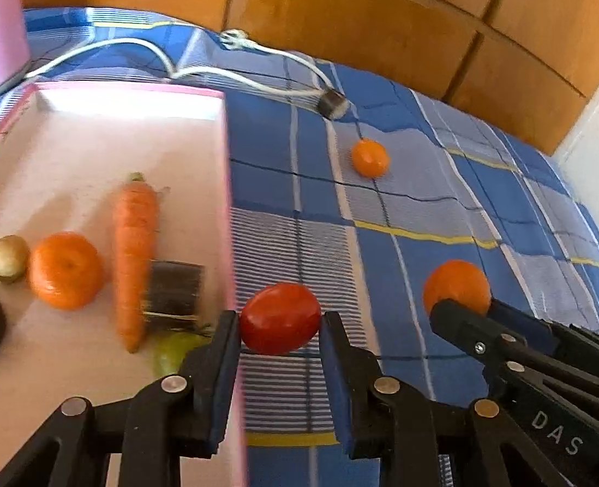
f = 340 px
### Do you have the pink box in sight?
Yes

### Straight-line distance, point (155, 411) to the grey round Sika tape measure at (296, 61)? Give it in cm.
I don't see any grey round Sika tape measure in this image.

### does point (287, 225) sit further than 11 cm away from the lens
Yes

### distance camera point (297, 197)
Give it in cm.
25.8 cm, roughly.

